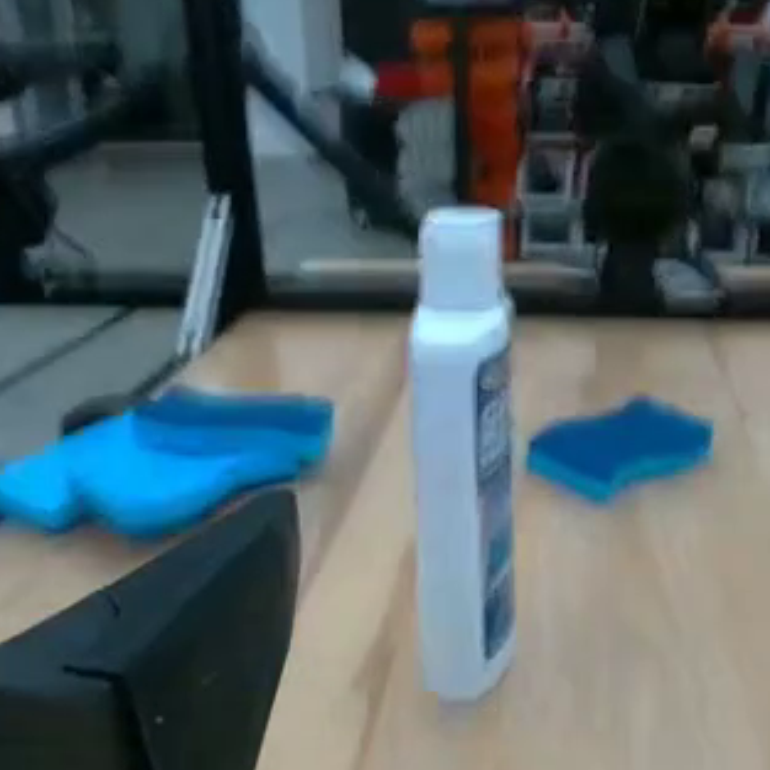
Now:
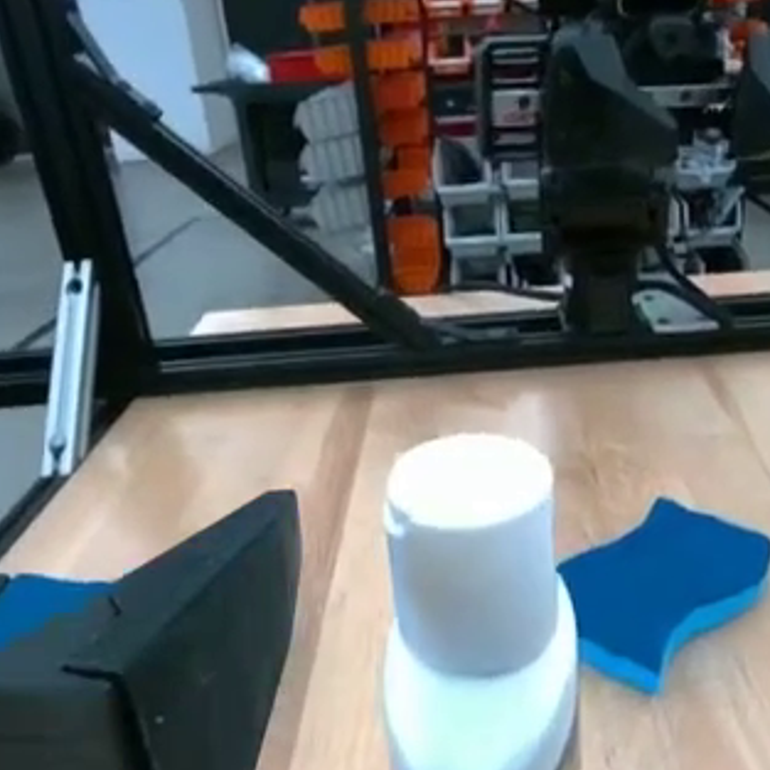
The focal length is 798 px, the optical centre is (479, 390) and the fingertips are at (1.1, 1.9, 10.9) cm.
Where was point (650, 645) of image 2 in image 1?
[607, 470]
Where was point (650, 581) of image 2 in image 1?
[618, 440]
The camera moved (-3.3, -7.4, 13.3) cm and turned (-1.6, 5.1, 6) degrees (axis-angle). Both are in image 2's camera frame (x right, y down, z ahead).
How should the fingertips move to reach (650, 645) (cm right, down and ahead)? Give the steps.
Match in image 1: (607, 470)
Lens distortion: small
Without the rotation = (607, 470) rotated by (1.6, -5.1, -6) degrees = (541, 437)
Parallax in y = 437 - 645 = -208 px
Pixels from centre = 437 - 390 = 47 px
Depth = (focal length · move down - pixels from centre · move ahead) / parallax = (798 · (-7.4) - 47 · 13.3) / (-208) = (-5905.2 - 625.1) / (-208) = -6530.3 / (-208) = 31.4 cm
Right of the camera = (x - centre x) · depth / focal length = (650 - 479) · 31.4 / 798 = 6.7 cm
Down from the camera = (y - centre y) · depth / focal length = (645 - 390) · 31.4 / 798 = 10.0 cm
From the fingertips = (right, down, depth) - fingertips = (6.7, 10.0, 31.4) - (1.1, 1.9, 10.9) = (5.6, 8.1, 20.5) cm
Is that point where the fingertips would close? no
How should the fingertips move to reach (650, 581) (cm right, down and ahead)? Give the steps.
Match in image 1: (618, 440)
Lens distortion: small
Without the rotation = (618, 440) rotated by (1.6, -5.1, -6) degrees = (549, 406)
Parallax in y = 406 - 581 = -175 px
Pixels from centre = 406 - 390 = 16 px
Depth = (focal length · move down - pixels from centre · move ahead) / parallax = (798 · (-7.4) - 16 · 13.3) / (-175) = (-5905.2 - 212.8) / (-175) = -6118 / (-175) = 35.0 cm
Right of the camera = (x - centre x) · depth / focal length = (650 - 479) · 35.0 / 798 = 7.5 cm
Down from the camera = (y - centre y) · depth / focal length = (581 - 390) · 35.0 / 798 = 8.4 cm
From the fingertips = (right, down, depth) - fingertips = (7.5, 8.4, 35.0) - (1.1, 1.9, 10.9) = (6.4, 6.5, 24.1) cm
Is that point where the fingertips would close? no
